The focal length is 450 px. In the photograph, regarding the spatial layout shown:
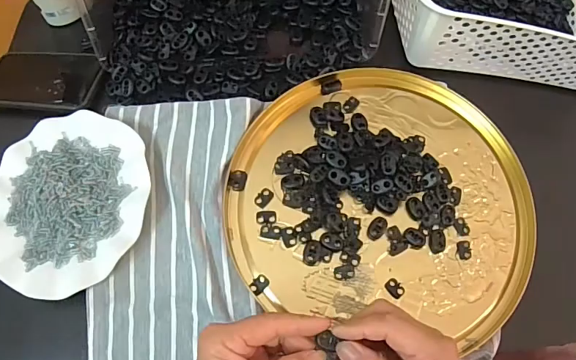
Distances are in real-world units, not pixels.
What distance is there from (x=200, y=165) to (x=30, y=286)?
0.201 meters

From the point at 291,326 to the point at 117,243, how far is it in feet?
0.606

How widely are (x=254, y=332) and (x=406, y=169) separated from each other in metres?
0.217

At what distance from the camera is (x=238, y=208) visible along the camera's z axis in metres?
0.413

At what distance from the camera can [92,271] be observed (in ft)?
1.219

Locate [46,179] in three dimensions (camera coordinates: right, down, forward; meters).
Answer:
(-0.236, -0.011, 0.399)

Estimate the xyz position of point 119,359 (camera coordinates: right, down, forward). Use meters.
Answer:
(-0.152, 0.152, 0.357)

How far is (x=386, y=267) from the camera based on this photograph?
39.3 cm

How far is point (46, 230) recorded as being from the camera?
0.390 meters

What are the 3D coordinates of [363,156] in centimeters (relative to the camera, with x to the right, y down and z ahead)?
(6.9, -2.3, 41.6)

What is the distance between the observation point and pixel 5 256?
376 mm

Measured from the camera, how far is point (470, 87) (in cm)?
55.3

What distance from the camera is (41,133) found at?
0.426m

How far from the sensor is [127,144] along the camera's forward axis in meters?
0.418

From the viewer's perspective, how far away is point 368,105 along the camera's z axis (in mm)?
456

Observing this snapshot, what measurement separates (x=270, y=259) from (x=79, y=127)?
24.1 cm

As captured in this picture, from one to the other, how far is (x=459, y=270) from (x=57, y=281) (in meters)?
0.375
